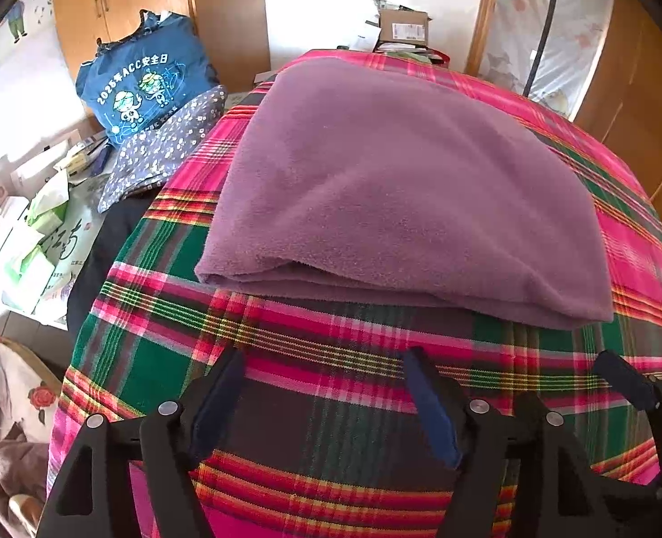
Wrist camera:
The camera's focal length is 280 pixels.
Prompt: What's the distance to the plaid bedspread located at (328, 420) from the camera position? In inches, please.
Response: 4.2 in

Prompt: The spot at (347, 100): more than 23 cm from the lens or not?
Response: no

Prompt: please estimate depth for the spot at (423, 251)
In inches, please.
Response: 4.1 in

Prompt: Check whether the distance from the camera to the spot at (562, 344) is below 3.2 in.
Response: no

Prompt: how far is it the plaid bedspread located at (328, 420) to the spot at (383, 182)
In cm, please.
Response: 10.2 cm

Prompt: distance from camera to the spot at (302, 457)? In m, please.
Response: 0.097 m

